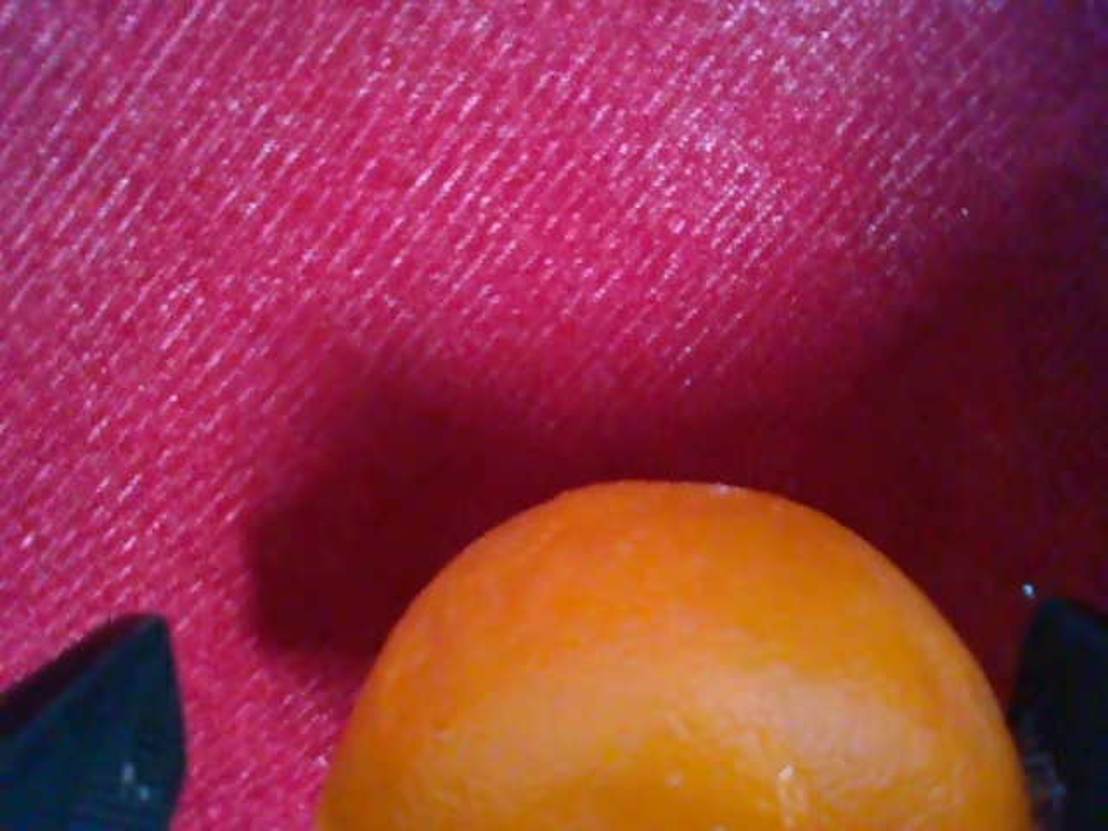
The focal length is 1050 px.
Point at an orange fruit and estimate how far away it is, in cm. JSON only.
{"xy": [676, 676], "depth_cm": 9.1}
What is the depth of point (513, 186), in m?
0.126
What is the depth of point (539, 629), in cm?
9.6
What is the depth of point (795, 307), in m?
0.130
